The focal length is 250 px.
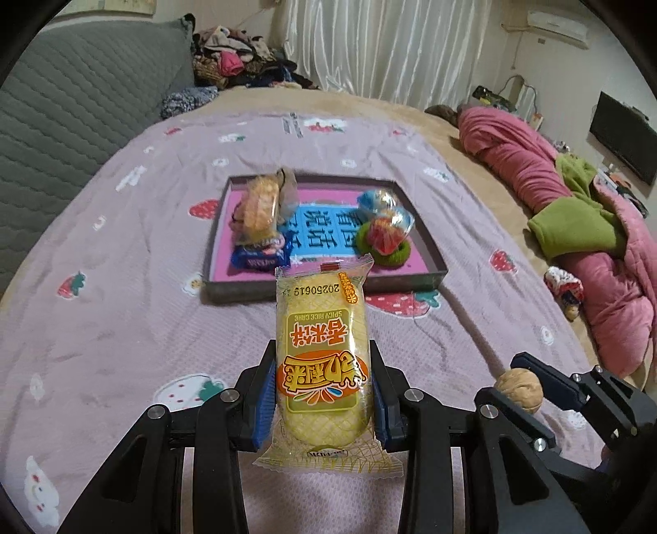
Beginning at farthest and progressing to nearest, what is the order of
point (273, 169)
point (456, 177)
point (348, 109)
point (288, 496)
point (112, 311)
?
point (348, 109) → point (456, 177) → point (273, 169) → point (112, 311) → point (288, 496)

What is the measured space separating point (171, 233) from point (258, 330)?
20.9 cm

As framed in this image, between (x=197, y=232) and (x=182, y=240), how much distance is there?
0.025m

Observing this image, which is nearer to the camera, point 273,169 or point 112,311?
point 112,311

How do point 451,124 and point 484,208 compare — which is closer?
point 484,208

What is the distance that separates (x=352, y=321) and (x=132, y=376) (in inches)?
9.24

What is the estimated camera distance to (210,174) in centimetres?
42.2

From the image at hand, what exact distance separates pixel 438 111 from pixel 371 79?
104.6 centimetres

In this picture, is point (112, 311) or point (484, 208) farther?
point (484, 208)

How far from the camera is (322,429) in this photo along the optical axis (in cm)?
8.1

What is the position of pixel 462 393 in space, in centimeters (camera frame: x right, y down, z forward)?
(14.6, 11.9, 22.2)

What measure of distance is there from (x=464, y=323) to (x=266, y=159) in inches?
18.20

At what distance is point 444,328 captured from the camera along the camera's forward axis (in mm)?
280

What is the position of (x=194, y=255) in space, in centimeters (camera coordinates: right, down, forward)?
(-17.4, -3.4, 30.6)

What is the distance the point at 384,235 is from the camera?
0.306 metres

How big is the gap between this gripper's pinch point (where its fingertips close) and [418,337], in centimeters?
17.5

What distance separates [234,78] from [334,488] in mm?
1885

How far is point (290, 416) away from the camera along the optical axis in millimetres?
85

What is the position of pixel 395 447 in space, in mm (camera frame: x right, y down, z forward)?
(22, 52, 65)

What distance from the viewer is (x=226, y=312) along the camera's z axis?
265 millimetres

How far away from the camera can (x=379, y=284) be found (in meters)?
0.299

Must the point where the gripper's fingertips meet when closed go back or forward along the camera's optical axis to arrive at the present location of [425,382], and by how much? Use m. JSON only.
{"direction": "forward", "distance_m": 0.098}

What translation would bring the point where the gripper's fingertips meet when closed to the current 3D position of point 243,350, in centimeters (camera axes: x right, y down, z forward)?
(-8.0, 3.4, 10.6)

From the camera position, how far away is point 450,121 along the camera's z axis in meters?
1.264

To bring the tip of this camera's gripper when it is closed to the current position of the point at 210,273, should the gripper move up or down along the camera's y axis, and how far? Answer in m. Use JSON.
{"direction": "up", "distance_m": 0.044}

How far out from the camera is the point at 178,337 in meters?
0.231

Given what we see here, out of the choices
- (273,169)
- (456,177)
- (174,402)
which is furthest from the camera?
(456,177)
